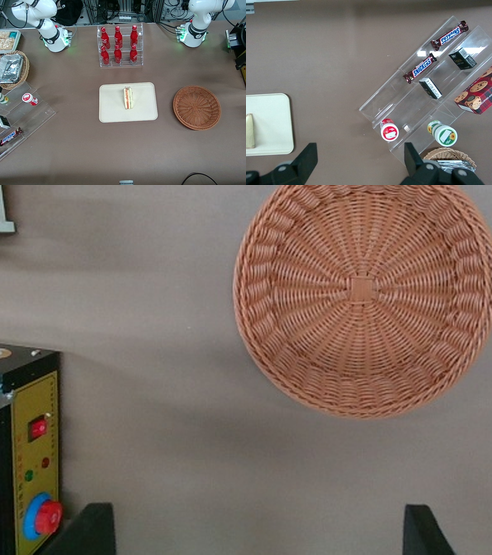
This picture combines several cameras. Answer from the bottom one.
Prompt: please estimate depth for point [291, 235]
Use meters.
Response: approx. 0.567 m

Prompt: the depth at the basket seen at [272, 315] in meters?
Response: approx. 0.593 m

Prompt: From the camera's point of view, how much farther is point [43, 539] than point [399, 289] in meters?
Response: approx. 0.128 m

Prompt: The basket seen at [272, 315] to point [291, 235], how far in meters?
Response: approx. 0.097 m

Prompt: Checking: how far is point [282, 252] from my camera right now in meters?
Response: approx. 0.574 m

